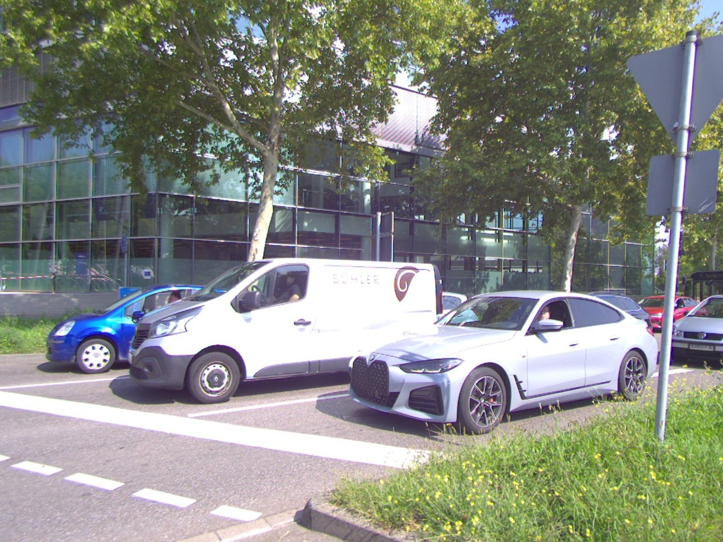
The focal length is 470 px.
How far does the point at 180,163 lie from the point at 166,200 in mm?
13814

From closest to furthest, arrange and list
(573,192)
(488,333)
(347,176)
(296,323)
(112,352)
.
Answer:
(488,333)
(296,323)
(112,352)
(347,176)
(573,192)

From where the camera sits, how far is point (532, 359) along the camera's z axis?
528 cm

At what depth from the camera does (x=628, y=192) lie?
2261 centimetres

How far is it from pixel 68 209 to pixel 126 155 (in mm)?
35871

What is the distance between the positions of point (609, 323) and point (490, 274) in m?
40.4

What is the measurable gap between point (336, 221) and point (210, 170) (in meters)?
17.7

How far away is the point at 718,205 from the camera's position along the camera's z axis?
2623cm

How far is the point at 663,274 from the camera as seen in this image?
49068 mm

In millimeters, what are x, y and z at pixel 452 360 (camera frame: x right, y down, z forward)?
(937, 882, 4840)

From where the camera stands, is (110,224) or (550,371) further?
(110,224)

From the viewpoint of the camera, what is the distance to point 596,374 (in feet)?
19.8

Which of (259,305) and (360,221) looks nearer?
(259,305)

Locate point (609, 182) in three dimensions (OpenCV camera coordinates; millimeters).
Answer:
(10715, -3662, 20559)

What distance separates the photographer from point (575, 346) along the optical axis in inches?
226

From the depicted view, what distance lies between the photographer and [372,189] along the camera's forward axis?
3270 cm

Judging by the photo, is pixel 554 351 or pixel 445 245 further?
pixel 445 245

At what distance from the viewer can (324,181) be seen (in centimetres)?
1860

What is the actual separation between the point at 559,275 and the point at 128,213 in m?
30.7

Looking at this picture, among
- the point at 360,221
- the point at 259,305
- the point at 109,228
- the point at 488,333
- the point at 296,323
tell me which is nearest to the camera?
the point at 488,333

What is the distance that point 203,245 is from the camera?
220 feet

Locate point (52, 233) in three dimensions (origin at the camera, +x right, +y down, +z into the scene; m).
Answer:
(-15.62, -1.84, 23.73)

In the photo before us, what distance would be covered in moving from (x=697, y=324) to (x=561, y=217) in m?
17.6
